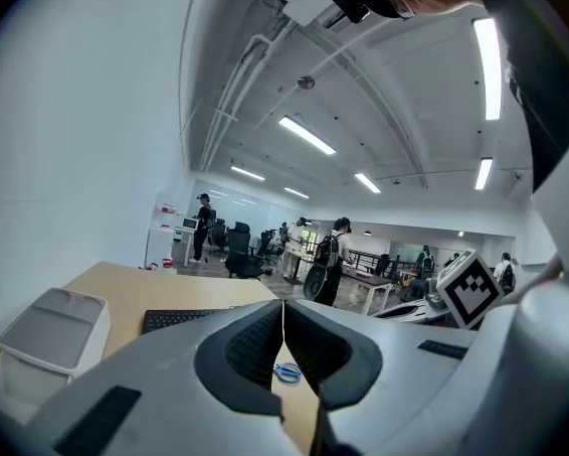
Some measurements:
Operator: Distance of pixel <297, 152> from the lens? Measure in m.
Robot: about 4.15 meters
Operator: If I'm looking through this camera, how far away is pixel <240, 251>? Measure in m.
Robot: about 2.44 meters
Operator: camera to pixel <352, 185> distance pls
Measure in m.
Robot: about 5.12 meters
